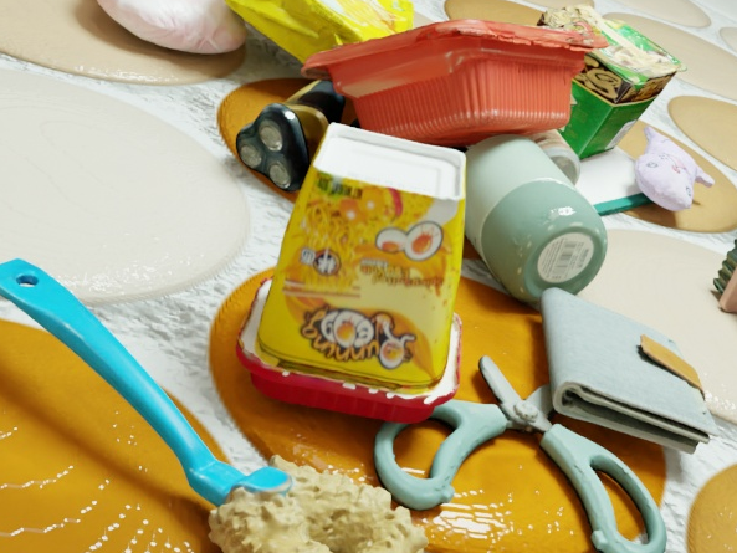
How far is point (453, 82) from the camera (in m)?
0.79
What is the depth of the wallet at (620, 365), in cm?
70.8
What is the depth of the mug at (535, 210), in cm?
80.2
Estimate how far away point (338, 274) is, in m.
0.54
